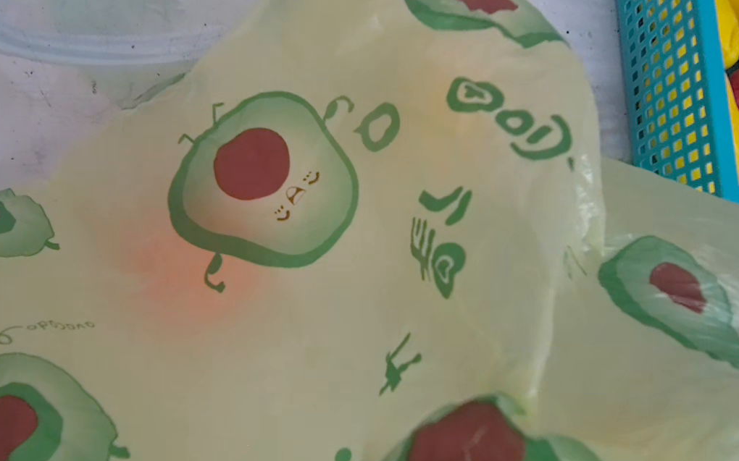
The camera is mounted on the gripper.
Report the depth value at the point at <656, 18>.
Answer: Roughly 0.33 meters from the viewpoint.
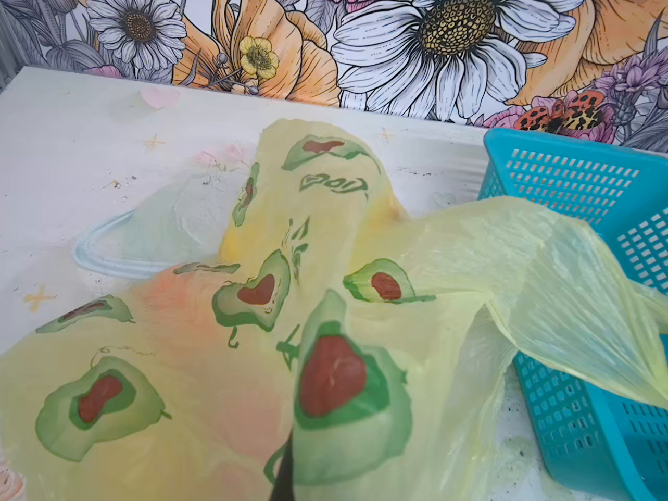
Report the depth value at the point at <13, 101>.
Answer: Roughly 0.42 meters from the viewpoint.
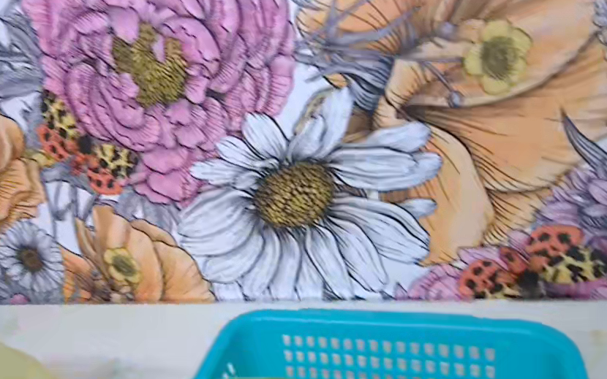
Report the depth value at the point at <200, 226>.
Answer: Roughly 0.64 meters from the viewpoint.
